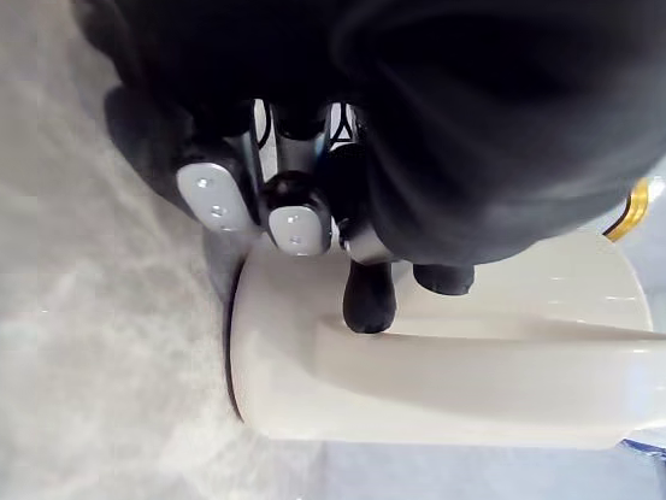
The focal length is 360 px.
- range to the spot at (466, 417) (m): 0.118
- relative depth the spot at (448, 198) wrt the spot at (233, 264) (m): -0.086
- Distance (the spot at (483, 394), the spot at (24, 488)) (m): 0.114
